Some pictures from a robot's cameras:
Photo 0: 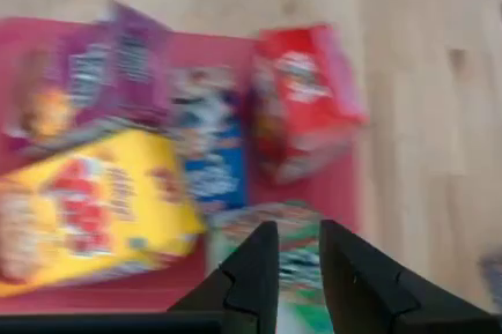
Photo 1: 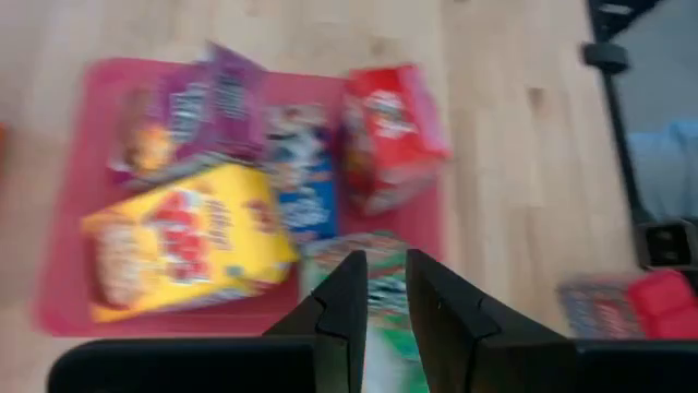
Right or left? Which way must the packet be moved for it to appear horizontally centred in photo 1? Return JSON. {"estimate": "right"}
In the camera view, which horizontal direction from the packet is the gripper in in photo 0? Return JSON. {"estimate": "right"}
